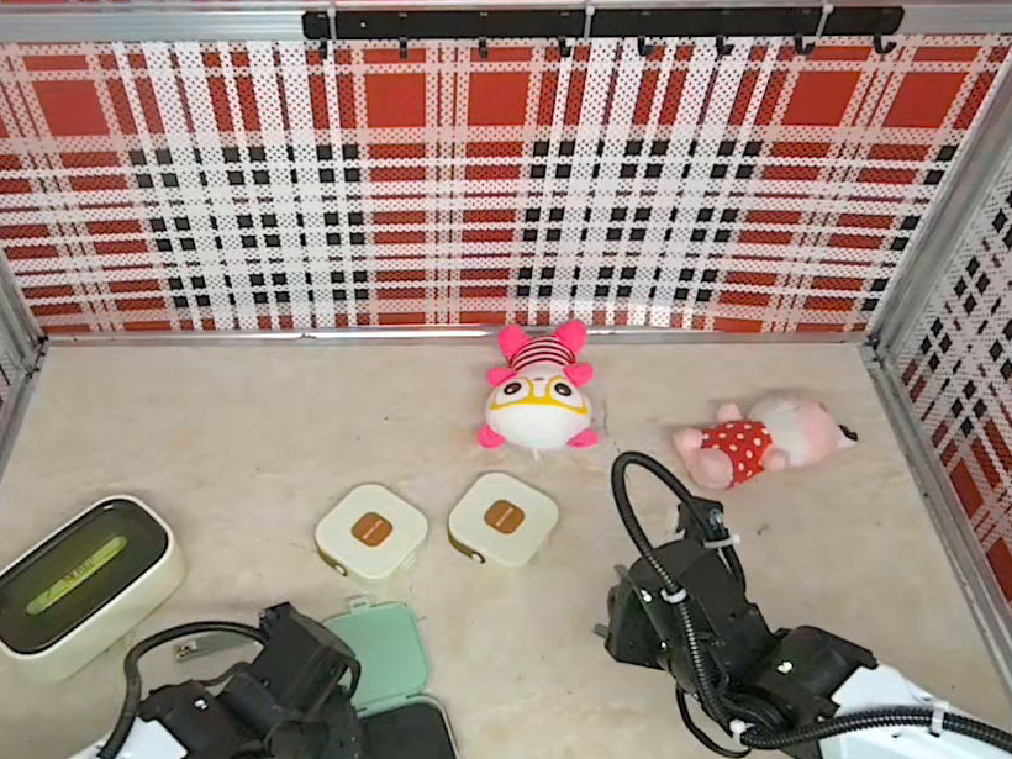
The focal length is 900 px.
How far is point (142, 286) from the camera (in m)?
1.218
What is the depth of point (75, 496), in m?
1.085
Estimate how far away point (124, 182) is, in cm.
109.0
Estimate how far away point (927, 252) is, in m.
1.131
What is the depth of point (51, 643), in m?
0.877
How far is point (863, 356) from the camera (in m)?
1.228
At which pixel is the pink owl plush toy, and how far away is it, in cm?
(538, 402), 107.3 cm
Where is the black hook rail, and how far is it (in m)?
(322, 25), 0.893 m
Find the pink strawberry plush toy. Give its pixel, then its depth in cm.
(780, 432), 104.2 cm
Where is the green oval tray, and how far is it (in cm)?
(93, 581), 93.5 cm
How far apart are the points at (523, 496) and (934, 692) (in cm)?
54.4
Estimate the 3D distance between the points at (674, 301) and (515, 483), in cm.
40.3
